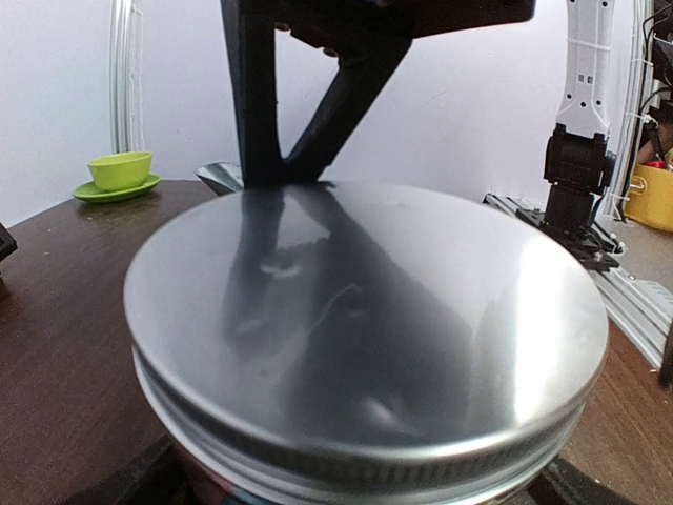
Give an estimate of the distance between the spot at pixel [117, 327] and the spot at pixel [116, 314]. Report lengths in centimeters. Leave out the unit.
1.8

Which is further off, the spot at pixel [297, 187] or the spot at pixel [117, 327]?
spot at pixel [117, 327]

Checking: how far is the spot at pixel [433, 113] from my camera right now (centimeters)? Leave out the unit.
56.3

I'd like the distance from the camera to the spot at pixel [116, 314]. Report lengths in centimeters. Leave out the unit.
20.6

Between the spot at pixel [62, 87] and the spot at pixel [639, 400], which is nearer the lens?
spot at pixel [639, 400]

